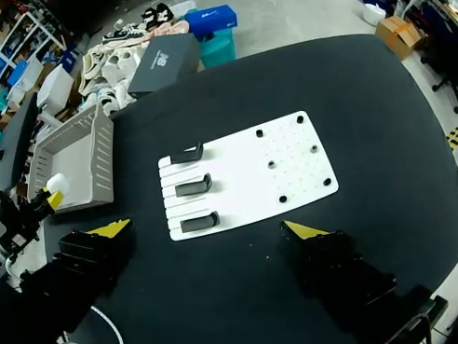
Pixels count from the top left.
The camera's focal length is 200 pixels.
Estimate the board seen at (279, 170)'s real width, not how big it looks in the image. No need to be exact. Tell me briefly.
roughly 16 cm
